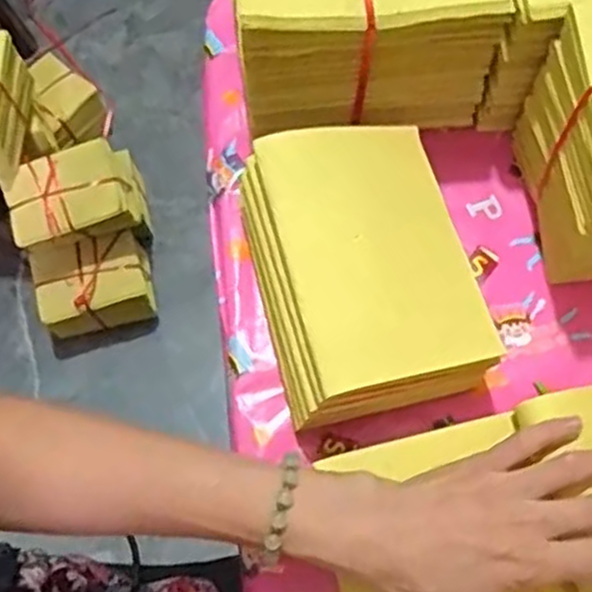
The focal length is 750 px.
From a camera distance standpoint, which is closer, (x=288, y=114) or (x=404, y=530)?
(x=404, y=530)

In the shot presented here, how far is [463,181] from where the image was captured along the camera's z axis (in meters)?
0.53

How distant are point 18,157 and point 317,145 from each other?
0.77 meters

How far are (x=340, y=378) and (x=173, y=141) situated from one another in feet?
3.43

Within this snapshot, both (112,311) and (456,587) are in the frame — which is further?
(112,311)

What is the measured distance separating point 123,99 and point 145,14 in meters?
0.20

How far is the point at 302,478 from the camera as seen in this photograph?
0.39 metres

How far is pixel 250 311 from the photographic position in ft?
1.65

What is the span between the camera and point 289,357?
0.43m

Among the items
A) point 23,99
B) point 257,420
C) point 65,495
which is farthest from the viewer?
point 23,99

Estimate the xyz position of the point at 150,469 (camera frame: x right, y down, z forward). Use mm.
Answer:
(-70, 84, 375)

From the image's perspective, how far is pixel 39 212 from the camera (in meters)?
1.11

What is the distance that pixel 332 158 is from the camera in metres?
0.45

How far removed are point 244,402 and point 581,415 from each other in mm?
203

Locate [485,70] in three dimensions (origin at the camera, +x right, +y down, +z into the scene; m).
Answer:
(0.125, -0.148, 0.483)

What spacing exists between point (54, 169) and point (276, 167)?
75.7cm

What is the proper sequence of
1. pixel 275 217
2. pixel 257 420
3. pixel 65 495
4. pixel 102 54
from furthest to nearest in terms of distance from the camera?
pixel 102 54, pixel 257 420, pixel 275 217, pixel 65 495

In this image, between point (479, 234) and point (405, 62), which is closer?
point (405, 62)

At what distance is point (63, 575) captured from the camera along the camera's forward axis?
0.57m

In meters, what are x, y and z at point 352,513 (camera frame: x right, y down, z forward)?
(0.029, 0.110, 0.384)

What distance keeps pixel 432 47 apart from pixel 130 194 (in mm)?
817

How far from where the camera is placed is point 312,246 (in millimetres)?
430

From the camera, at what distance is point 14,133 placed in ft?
3.54
